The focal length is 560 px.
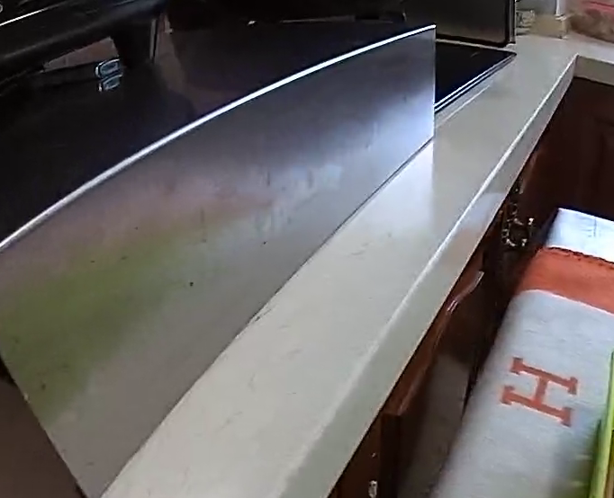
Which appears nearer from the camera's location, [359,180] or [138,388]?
[138,388]

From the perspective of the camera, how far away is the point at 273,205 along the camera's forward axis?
0.23 m

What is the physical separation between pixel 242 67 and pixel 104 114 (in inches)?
2.85

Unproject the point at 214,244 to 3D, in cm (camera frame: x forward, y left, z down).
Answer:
(19.9, 3.3, -0.3)

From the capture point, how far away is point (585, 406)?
29.6 cm

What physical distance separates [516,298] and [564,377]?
0.09 meters

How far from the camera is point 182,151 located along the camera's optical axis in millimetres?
175

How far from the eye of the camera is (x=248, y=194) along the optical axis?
213 mm

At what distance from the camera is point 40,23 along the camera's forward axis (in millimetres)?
228

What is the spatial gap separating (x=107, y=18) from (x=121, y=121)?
0.11 m

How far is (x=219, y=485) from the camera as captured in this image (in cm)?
16.0

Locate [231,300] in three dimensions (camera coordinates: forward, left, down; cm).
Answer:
(21.5, 2.9, 2.0)

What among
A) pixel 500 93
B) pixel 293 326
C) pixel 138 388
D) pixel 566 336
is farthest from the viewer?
pixel 500 93

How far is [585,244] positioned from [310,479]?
1.309ft

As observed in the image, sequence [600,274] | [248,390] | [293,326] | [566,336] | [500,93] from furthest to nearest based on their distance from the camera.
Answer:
[500,93] → [600,274] → [566,336] → [293,326] → [248,390]

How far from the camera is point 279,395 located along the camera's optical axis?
193mm

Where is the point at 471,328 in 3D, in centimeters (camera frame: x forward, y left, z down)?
(50.2, -15.4, 7.2)

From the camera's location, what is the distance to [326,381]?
0.20m

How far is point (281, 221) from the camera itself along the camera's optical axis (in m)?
0.24

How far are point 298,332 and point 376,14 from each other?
52.9 cm

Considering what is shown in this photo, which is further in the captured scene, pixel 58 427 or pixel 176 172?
pixel 176 172

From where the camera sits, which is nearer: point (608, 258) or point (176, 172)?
point (176, 172)

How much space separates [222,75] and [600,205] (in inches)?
33.96
